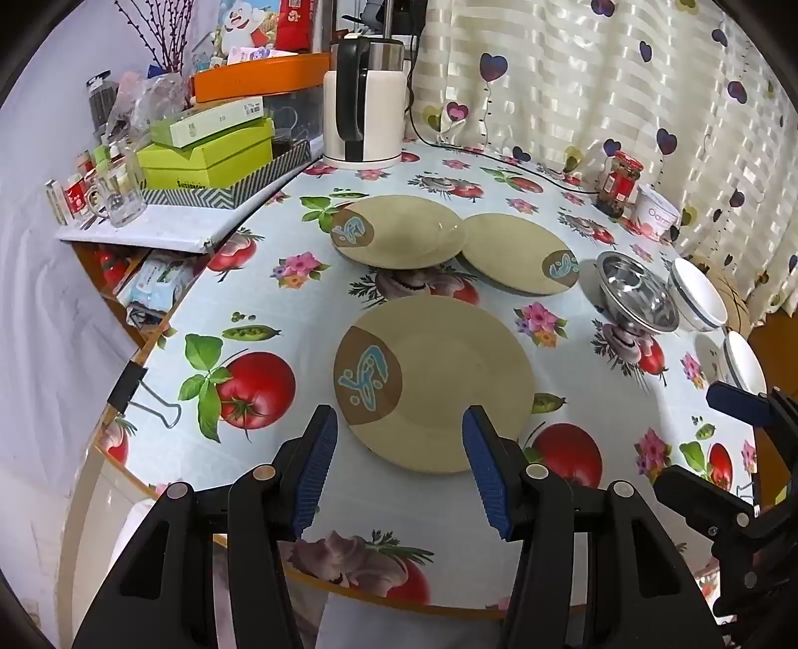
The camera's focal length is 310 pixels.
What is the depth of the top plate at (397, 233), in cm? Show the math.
True size ≈ 14.6 cm
Edges: (330, 232), (465, 232)
Apparent size = 465 - 330 = 135 px
Distance = focal length × true size / apparent size = 310 × 14.6 / 135 = 33.5 cm
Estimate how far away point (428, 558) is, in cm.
14.9
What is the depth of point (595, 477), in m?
0.181
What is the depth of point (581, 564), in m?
0.139
